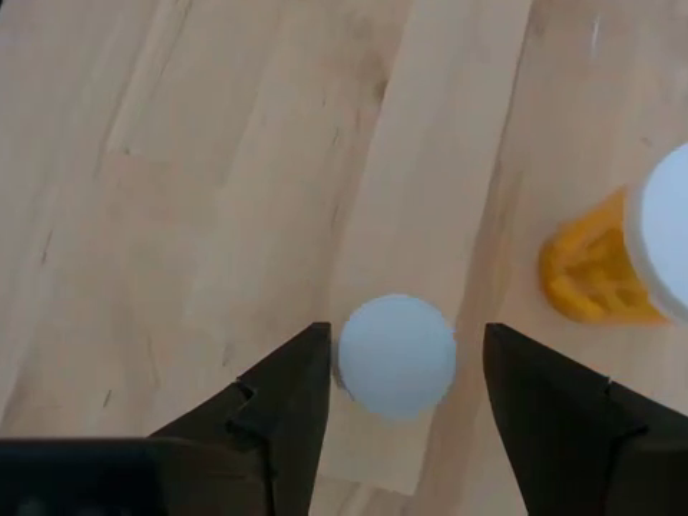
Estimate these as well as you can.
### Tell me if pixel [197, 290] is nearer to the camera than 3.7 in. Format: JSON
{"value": false}

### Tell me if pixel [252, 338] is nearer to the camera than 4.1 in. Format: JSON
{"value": false}

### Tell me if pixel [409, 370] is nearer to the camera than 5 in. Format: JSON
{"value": true}

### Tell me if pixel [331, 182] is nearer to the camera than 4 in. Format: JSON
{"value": false}

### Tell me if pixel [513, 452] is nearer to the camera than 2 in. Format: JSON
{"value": false}

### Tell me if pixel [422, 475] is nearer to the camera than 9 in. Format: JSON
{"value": true}

